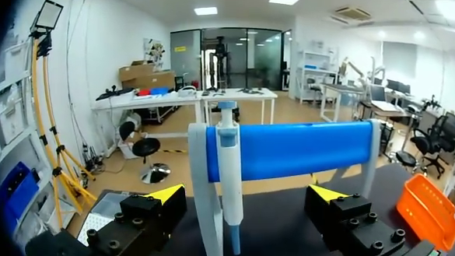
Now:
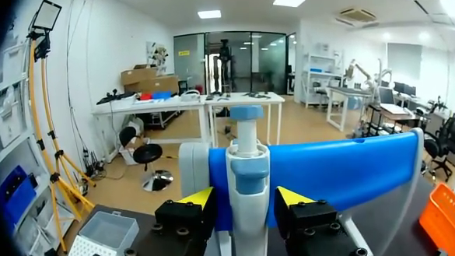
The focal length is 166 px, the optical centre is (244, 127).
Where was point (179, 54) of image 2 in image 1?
[175, 50]
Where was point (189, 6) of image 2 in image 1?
[186, 3]
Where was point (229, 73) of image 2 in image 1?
[225, 69]
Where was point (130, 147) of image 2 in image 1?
[129, 141]
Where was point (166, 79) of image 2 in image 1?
[162, 75]
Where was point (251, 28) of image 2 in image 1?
[247, 24]
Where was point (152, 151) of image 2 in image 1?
[150, 144]
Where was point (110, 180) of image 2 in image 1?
[109, 174]
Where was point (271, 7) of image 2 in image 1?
[267, 4]
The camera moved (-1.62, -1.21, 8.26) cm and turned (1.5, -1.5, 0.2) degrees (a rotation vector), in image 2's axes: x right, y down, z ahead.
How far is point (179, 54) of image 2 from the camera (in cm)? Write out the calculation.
In image 1: (175, 50)
Lens distortion: too large to triangulate
Depth by eye ~ 513.9 cm
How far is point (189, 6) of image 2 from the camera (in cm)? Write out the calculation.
In image 1: (186, 3)
Lens distortion: too large to triangulate
Depth by eye ~ 297.7 cm
